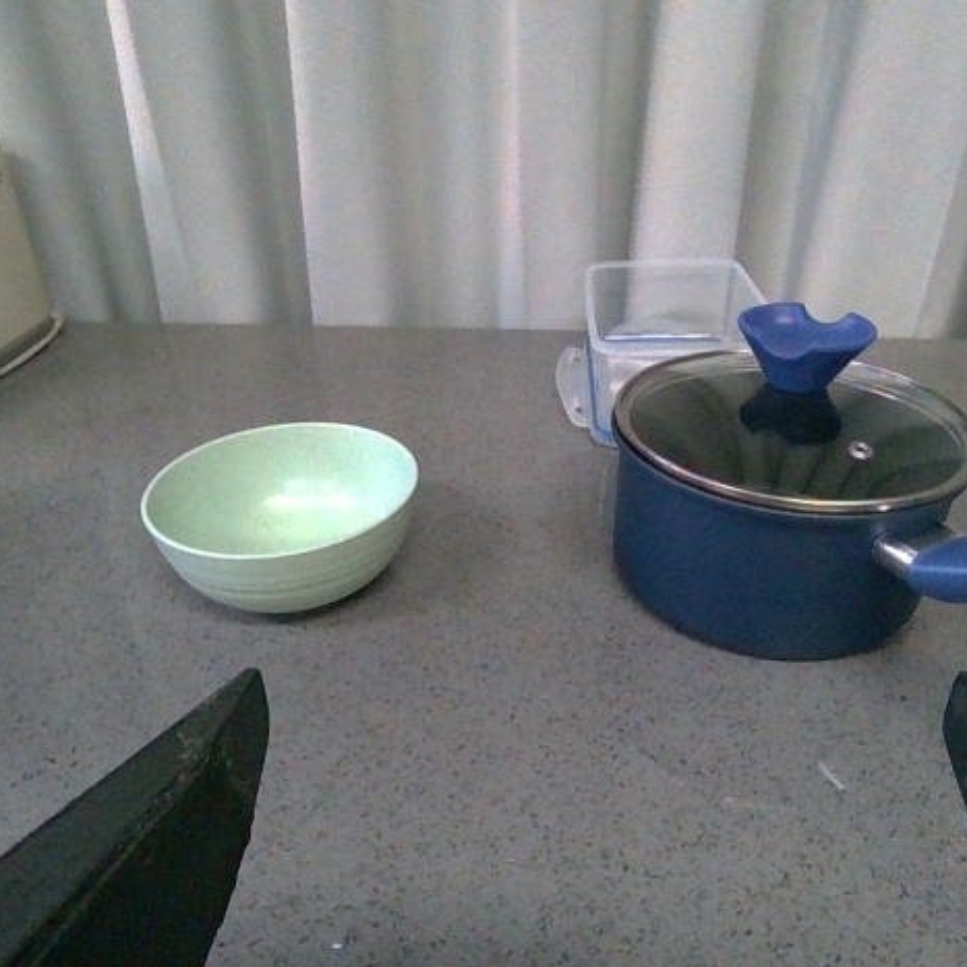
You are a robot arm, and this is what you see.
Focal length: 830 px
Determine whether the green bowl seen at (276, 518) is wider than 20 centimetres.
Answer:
no
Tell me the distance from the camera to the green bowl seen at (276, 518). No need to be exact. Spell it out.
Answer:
forty-seven centimetres
